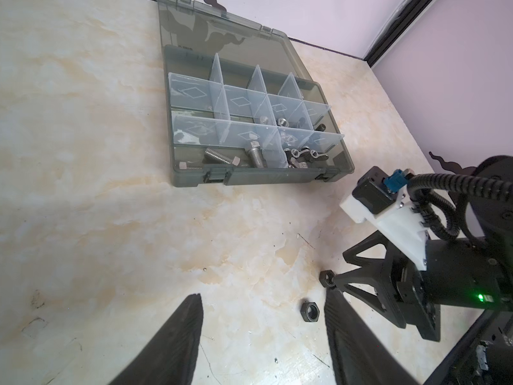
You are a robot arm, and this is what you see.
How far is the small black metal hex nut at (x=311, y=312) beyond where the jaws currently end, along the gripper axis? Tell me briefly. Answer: That'd be 11.8 centimetres.
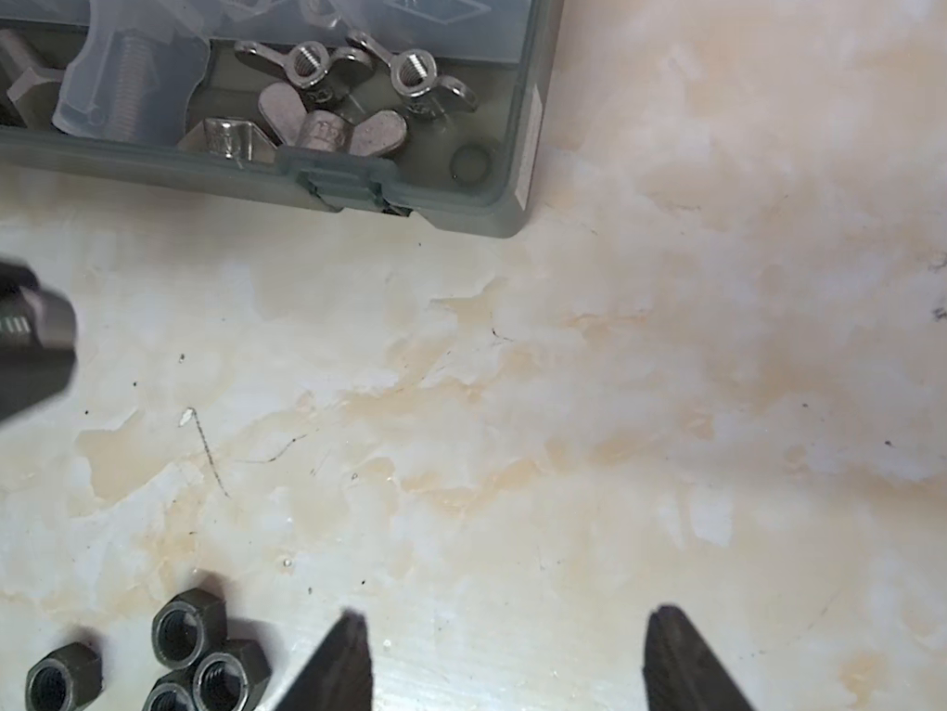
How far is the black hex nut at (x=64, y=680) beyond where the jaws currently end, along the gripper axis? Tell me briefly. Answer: That'd be 7.9 centimetres.
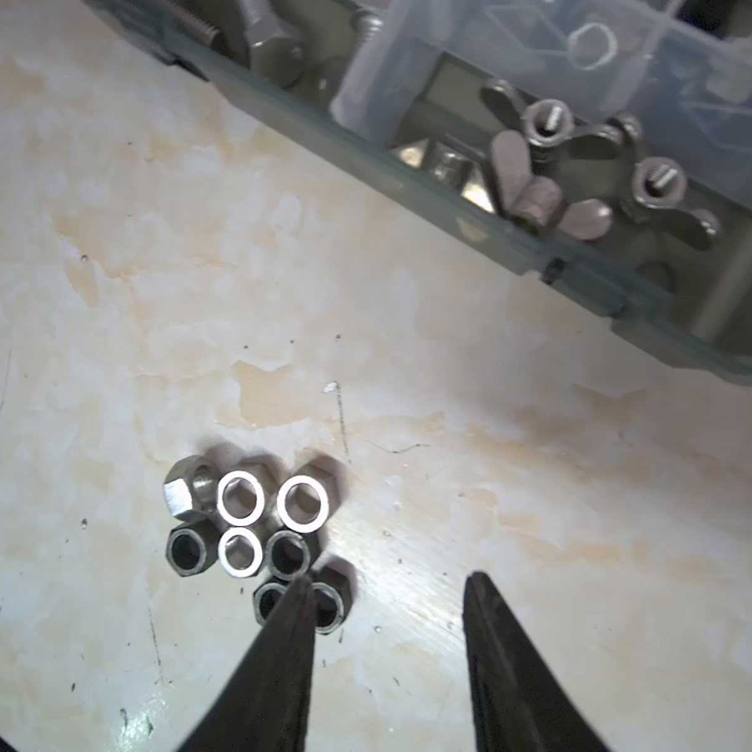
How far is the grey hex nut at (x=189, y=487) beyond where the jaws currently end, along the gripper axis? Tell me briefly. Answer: That'd be 7.6 centimetres.
